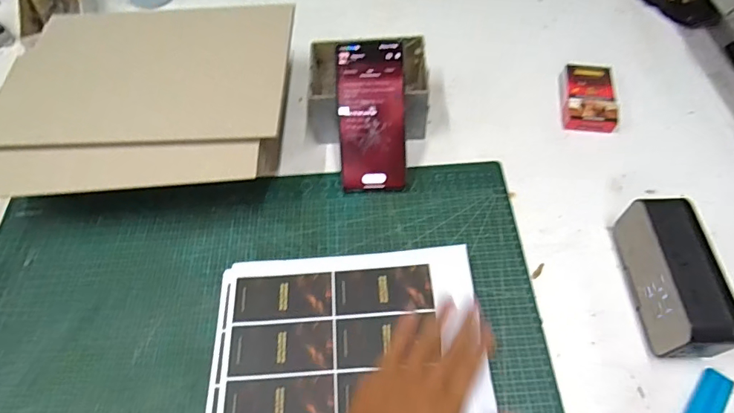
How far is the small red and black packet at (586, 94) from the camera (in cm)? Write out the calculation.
Edges: (589, 65), (589, 131)
True size across the view: about 8.4 cm
Apparent size = 131 - 65 = 66 px
Focal length: about 440 px
Depth = focal length * true size / apparent size = 440 * 8.4 / 66 = 56.0 cm
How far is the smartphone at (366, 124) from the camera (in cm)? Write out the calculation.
Edges: (368, 41), (373, 189)
True size across the view: about 16.3 cm
Apparent size = sqrt((373 - 368)^2 + (189 - 41)^2) = 148 px
Depth = focal length * true size / apparent size = 440 * 16.3 / 148 = 48.5 cm
